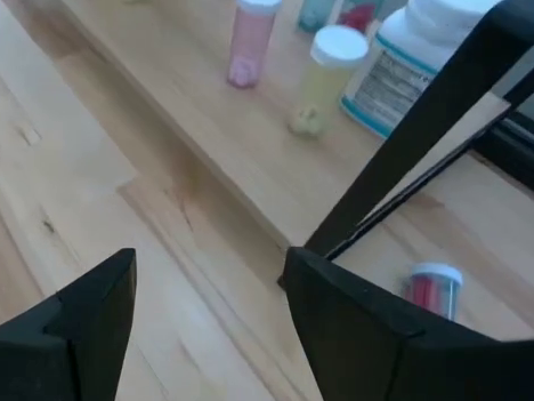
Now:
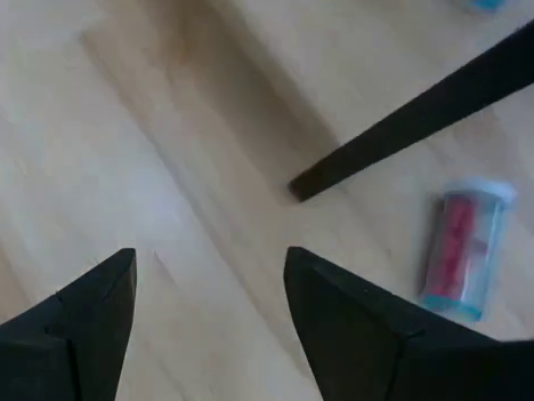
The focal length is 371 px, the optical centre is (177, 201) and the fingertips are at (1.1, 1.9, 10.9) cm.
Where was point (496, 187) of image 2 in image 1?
[449, 270]
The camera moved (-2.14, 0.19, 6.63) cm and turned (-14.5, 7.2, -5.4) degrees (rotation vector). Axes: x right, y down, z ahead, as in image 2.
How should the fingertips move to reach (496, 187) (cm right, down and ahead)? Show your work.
Same point in image 1: (449, 270)
Lens distortion: small
Without the rotation = (449, 270) rotated by (14.5, -7.2, 5.4) degrees = (376, 194)
Shift in x = 376 - 496 = -120 px
Pixels from centre = 376 - 177 = 199 px
Depth = (focal length × move right - pixels from centre × move ahead) / shift = (371 × (-2.14) - 199 × 6.63) / (-120) = (-793.94 - 1319.37) / (-120) = -2113.31 / (-120) = 17.6 cm
Right of the camera ≈ 15.4 cm
Down from the camera ≈ -0.7 cm
From the fingertips = (right, down, depth) - fingertips = (15.4, -0.7, 17.6) - (1.1, 1.9, 10.9) = (14.3, -2.6, 6.7) cm
Between the fingers? no
